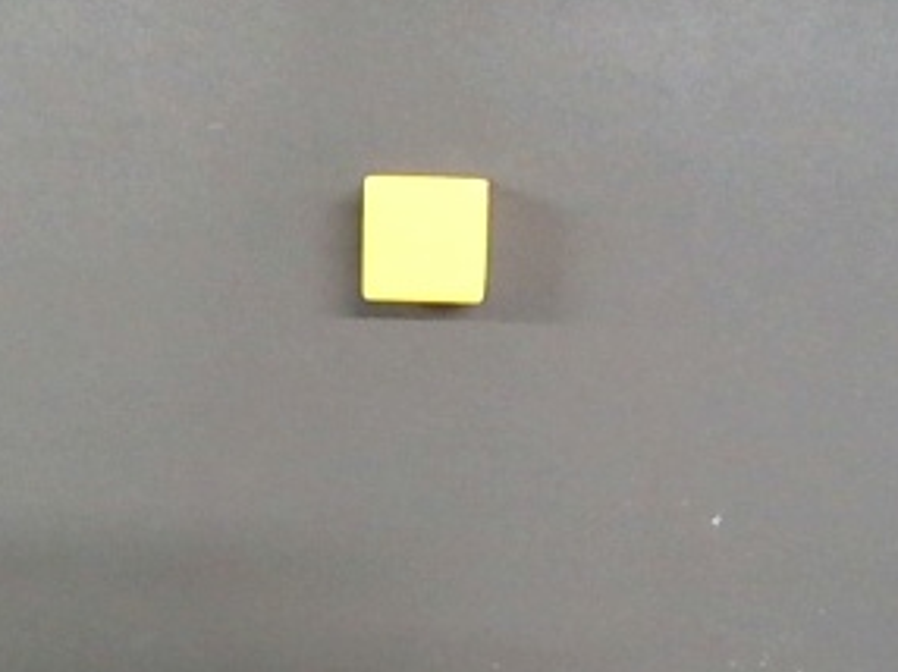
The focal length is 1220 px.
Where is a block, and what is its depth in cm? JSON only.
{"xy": [425, 240], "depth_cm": 50.2}
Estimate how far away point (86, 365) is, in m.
0.555
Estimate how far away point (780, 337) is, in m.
0.537
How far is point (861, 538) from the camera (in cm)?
55.4
